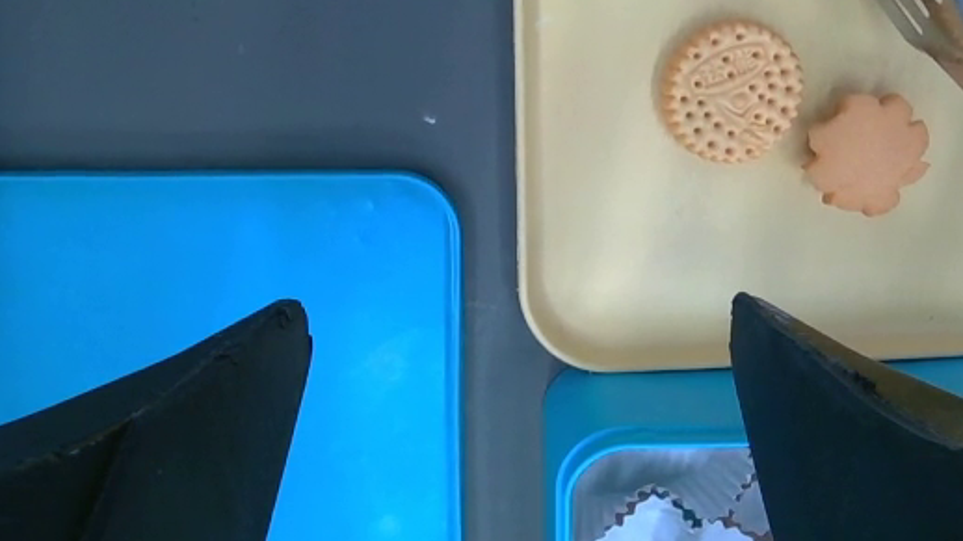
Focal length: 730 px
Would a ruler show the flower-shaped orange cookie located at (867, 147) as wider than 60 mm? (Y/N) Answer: N.
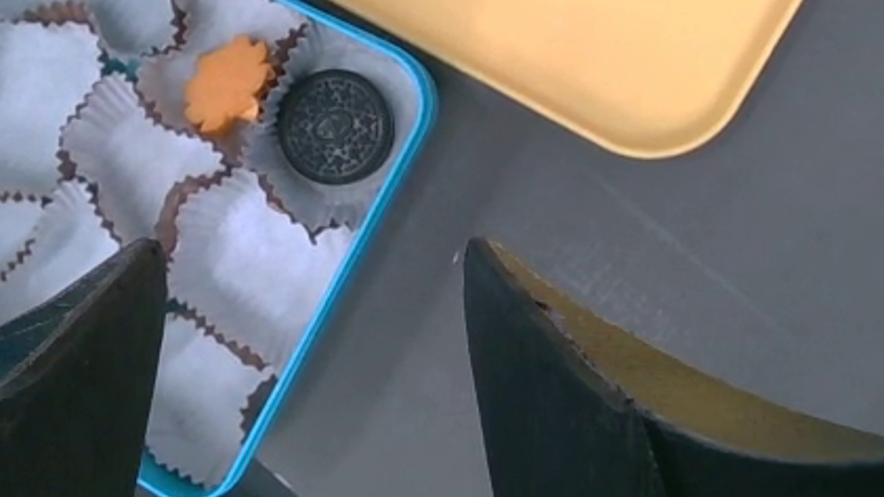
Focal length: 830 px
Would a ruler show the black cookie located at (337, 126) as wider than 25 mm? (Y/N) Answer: Y.
